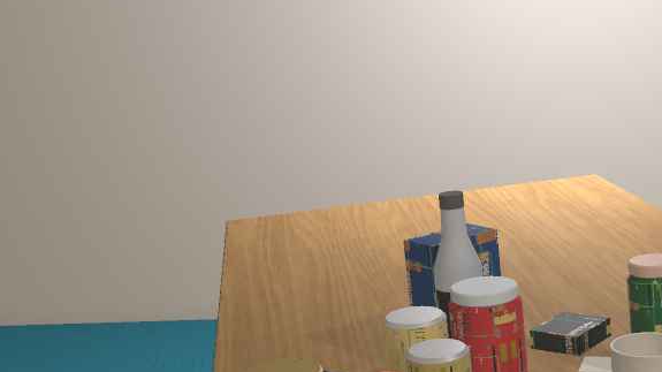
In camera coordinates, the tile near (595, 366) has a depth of 1.34 m.
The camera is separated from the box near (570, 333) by 1.41 m.
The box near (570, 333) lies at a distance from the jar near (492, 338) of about 0.20 m.
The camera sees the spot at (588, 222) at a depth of 2.08 m.
